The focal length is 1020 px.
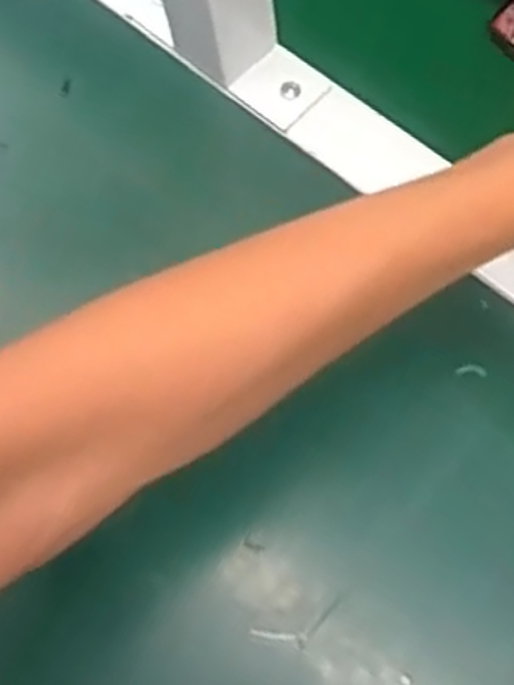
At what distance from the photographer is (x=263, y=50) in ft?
1.686

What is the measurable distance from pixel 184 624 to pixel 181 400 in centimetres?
13.2

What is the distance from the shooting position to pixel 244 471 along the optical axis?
1.495ft

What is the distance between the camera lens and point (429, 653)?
0.412 metres

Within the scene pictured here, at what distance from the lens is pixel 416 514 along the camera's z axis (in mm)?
433

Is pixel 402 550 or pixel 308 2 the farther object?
pixel 308 2

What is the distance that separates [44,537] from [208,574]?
0.403 feet

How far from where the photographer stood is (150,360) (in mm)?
333

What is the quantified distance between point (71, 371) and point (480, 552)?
19.4 cm

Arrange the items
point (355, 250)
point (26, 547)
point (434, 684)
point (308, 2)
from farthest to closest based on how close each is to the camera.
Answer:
1. point (308, 2)
2. point (434, 684)
3. point (355, 250)
4. point (26, 547)

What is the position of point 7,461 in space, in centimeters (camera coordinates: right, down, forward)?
(-7.3, 3.5, 31.3)

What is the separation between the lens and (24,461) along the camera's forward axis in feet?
1.037

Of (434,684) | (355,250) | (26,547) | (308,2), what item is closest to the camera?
(26,547)

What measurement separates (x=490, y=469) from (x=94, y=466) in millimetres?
181

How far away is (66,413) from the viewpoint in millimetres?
323

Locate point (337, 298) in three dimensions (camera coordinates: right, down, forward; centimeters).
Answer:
(2.8, -1.5, 35.7)

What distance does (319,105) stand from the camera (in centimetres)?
50.9

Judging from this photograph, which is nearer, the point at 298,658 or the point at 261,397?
the point at 261,397

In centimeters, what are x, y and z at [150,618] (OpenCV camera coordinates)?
(-4.3, 11.2, 43.5)

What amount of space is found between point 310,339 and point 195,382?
0.044 meters

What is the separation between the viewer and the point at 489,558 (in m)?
0.420

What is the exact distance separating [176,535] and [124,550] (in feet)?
0.072

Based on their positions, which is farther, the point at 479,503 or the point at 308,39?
the point at 308,39
